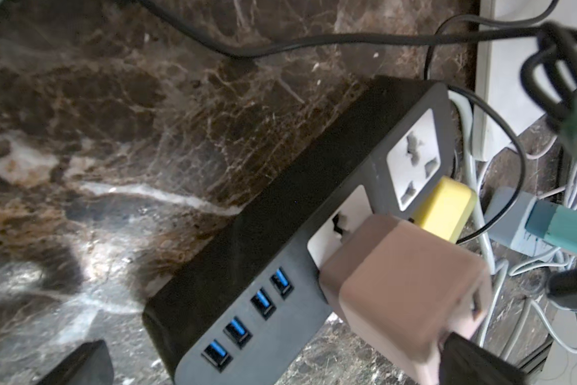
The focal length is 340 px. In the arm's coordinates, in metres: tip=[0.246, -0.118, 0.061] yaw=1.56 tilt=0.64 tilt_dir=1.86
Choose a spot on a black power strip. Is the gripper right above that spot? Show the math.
Black power strip: at (240, 310)
Going straight down, the gripper lands at: (233, 315)
Offset right in the image: about 0.002 m
Offset up in the image: about 0.001 m
Image right, in the arm's axes = (cos(yaw), sin(yaw)) = (cos(1.56), sin(1.56)) = (0.011, 1.000)
Image up, in the arm's axes = (-sin(yaw), cos(yaw)) = (-1.000, 0.011)
Move = offset right * image right + offset up * image up = 0.002 * (0.011, 1.000) + 0.001 * (-1.000, 0.011) = (-0.001, 0.002) m
Goal = tip + move = (0.246, -0.118) + (-0.001, 0.002) = (0.245, -0.116) m
Length of the move = sqrt((-0.001)^2 + 0.002^2) = 0.002 m
Lined up (within 0.02 m)? 0.002 < 0.02, so yes
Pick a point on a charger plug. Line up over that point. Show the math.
Charger plug: at (403, 285)
Going straight down, the gripper lands at: (233, 315)
Offset right in the image: about 0.047 m
Offset up in the image: about 0.009 m
Image right, in the arm's axes = (cos(yaw), sin(yaw)) = (cos(1.56), sin(1.56)) = (0.011, 1.000)
Image up, in the arm's axes = (-sin(yaw), cos(yaw)) = (-1.000, 0.011)
Move = offset right * image right + offset up * image up = 0.047 * (0.011, 1.000) + 0.009 * (-1.000, 0.011) = (-0.008, 0.047) m
Goal = tip + move = (0.246, -0.118) + (-0.008, 0.047) = (0.238, -0.071) m
Length of the move = sqrt((-0.008)^2 + 0.047^2) = 0.048 m
Lined up to begin with (within 0.02 m)? 0.048 >= 0.02, so no
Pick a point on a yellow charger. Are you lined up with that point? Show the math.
Yellow charger: at (444, 212)
Going straight down, the gripper lands at: (233, 315)
Offset right in the image: about 0.134 m
Offset up in the image: about 0.000 m
Image right, in the arm's axes = (cos(yaw), sin(yaw)) = (cos(1.56), sin(1.56)) = (0.011, 1.000)
Image up, in the arm's axes = (-sin(yaw), cos(yaw)) = (-1.000, 0.011)
Move = offset right * image right + offset up * image up = 0.134 * (0.011, 1.000) + 0.000 * (-1.000, 0.011) = (0.001, 0.134) m
Goal = tip + move = (0.246, -0.118) + (0.001, 0.134) = (0.247, 0.016) m
Length of the move = sqrt(0.001^2 + 0.134^2) = 0.134 m
Lined up (within 0.02 m)? 0.134 >= 0.02, so no
